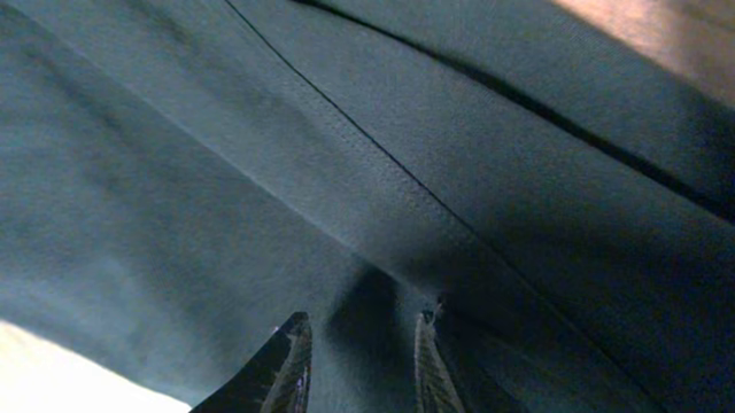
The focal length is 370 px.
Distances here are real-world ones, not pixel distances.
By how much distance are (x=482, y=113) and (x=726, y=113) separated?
0.057m

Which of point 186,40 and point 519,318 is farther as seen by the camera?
point 186,40

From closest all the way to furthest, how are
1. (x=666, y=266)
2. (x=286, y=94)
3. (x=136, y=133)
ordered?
(x=666, y=266)
(x=286, y=94)
(x=136, y=133)

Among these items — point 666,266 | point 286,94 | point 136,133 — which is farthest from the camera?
point 136,133

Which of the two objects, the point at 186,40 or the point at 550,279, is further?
the point at 186,40

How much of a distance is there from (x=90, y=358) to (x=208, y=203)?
0.287 ft

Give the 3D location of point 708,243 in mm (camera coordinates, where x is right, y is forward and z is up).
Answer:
(86, 92, -10)

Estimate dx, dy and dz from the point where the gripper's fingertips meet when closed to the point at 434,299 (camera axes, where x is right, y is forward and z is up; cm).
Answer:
(2.1, 1.7, 0.6)

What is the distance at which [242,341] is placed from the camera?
0.131m

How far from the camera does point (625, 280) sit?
0.098m

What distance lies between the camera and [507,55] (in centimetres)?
10.5

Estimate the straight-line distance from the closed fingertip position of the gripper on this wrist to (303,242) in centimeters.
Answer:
4.3

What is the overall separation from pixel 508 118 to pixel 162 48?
122 mm

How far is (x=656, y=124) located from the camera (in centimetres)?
9.5

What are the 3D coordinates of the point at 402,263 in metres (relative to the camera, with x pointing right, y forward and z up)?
(0.012, 0.115, -0.018)

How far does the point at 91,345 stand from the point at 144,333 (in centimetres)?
3.0

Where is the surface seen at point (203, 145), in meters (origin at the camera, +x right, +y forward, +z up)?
(-0.060, 0.138, 0.022)

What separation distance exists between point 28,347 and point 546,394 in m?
0.211

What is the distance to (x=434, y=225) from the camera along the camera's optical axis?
0.112m

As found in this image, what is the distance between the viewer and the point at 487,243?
109 mm

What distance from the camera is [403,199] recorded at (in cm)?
11.4

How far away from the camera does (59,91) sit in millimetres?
154

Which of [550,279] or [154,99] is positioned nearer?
[550,279]

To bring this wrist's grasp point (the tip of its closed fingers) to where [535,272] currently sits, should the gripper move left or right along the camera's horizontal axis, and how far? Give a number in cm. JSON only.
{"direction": "right", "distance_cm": 4.9}

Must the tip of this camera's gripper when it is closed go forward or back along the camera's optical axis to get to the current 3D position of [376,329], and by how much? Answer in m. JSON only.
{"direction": "forward", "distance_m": 0.022}

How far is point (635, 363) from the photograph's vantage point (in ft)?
0.321

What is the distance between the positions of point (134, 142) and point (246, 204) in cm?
5.6
